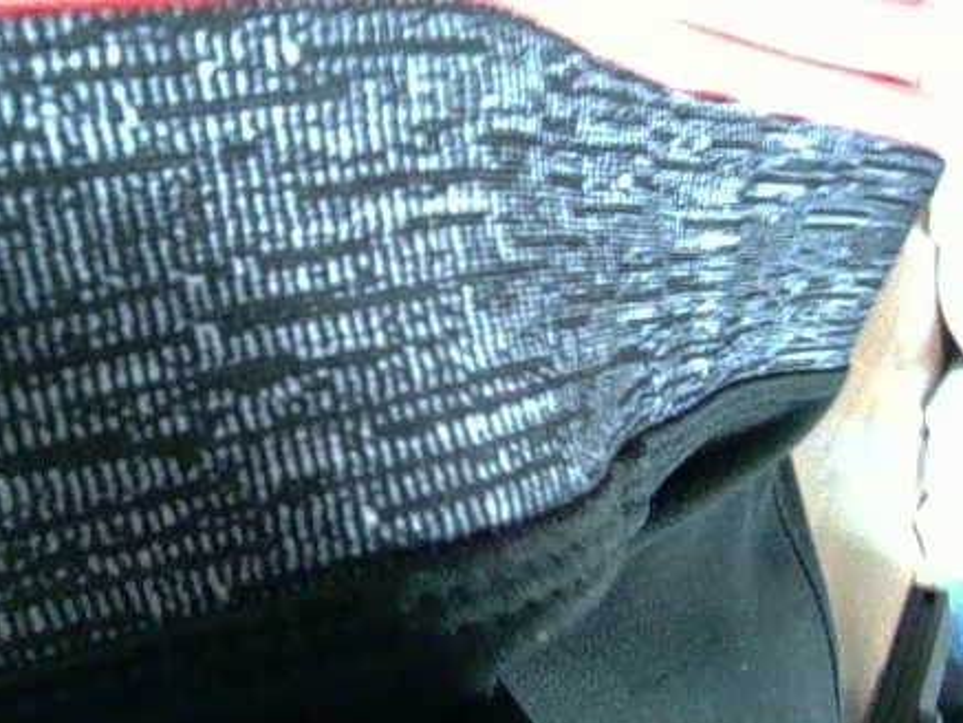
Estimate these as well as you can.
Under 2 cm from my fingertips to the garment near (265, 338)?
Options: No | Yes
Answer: No
